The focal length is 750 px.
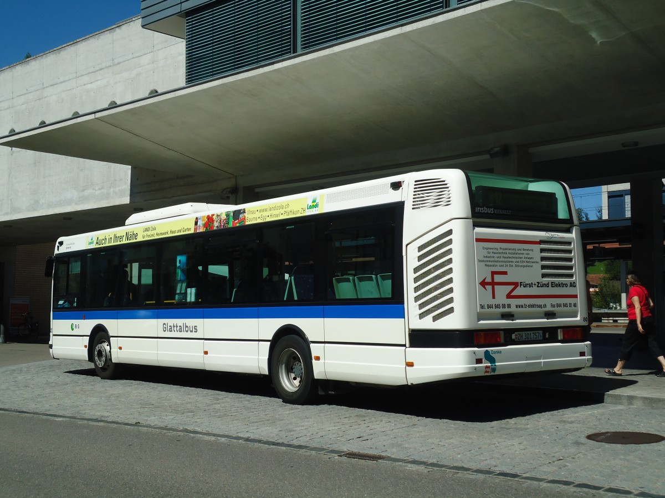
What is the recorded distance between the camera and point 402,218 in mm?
9359

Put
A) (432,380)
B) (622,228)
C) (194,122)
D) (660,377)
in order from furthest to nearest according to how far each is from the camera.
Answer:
1. (622,228)
2. (194,122)
3. (660,377)
4. (432,380)

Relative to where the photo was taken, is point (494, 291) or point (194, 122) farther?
point (194, 122)

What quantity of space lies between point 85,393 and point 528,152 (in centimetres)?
958

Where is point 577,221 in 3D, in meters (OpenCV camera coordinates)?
(3.28, -0.37, 10.03)

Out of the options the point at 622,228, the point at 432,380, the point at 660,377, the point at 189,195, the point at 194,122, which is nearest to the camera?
the point at 432,380

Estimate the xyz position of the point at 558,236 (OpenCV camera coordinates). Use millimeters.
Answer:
(2958, -163, 9789)

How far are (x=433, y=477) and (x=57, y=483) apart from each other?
3069 millimetres

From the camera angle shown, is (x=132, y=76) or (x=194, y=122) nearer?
(x=194, y=122)

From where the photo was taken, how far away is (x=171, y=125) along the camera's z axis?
16719 millimetres

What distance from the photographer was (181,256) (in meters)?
13.3

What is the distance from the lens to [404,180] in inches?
372

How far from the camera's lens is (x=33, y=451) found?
7613mm

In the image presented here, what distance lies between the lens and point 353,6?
1390 cm

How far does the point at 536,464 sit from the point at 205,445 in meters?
3.36

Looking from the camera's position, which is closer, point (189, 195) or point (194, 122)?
point (194, 122)

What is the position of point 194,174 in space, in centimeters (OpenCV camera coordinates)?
(-380, -206, 2059)

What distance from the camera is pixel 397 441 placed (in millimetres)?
7809

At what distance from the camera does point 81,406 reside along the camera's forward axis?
11227mm

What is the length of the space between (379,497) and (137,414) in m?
5.62

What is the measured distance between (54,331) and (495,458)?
40.9 ft

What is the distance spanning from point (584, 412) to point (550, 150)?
7.05 m

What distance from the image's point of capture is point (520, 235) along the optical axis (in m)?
9.35
